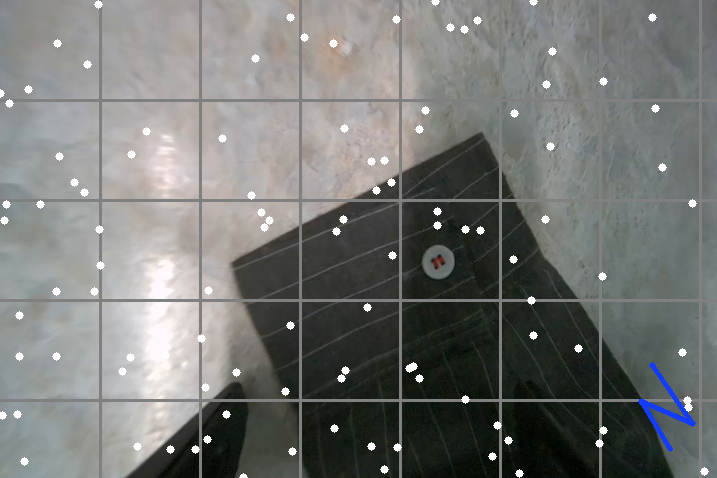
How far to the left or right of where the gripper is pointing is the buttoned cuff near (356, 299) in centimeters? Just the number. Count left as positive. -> 0.5
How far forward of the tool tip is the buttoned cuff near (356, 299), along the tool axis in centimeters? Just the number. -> 2.1
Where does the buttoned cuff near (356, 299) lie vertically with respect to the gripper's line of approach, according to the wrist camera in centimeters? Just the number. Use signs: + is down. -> -2.1
